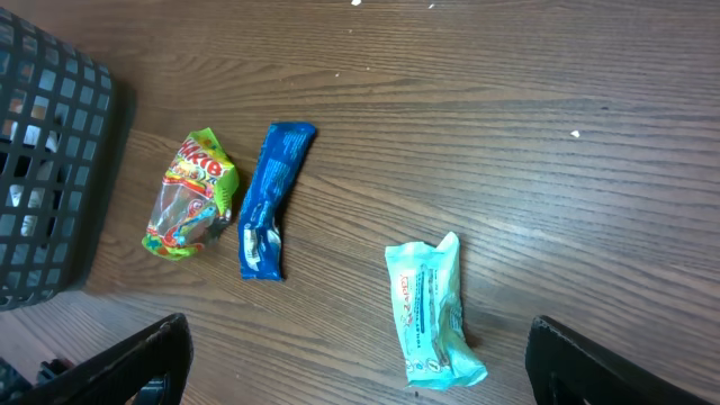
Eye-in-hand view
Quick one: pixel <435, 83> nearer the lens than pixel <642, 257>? no
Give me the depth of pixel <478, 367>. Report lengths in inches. 10.8 inches
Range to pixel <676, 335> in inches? 10.4 inches
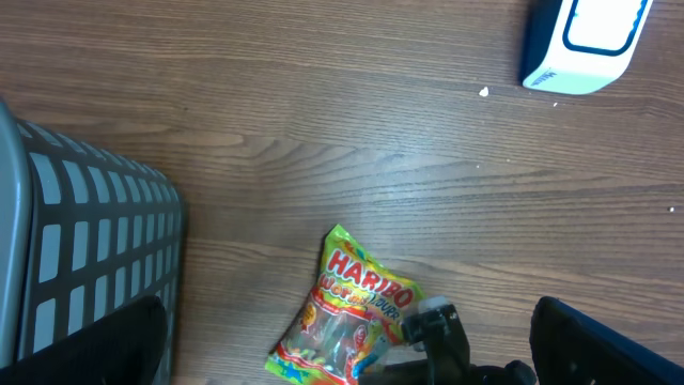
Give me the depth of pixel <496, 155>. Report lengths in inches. 16.3 inches
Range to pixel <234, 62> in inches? 15.9 inches
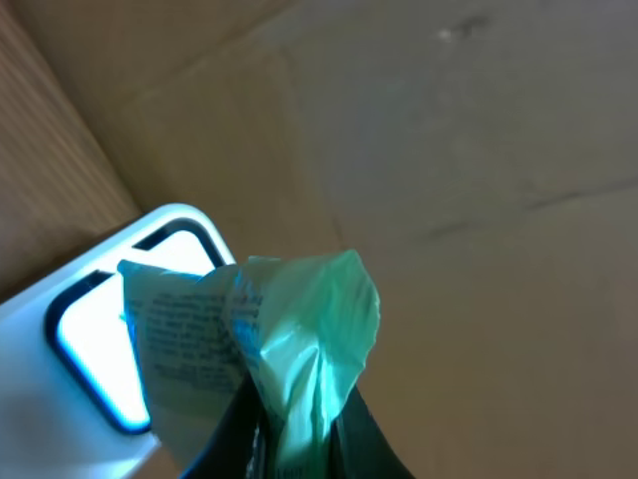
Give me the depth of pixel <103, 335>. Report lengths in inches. 6.5 inches
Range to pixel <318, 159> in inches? 10.0 inches
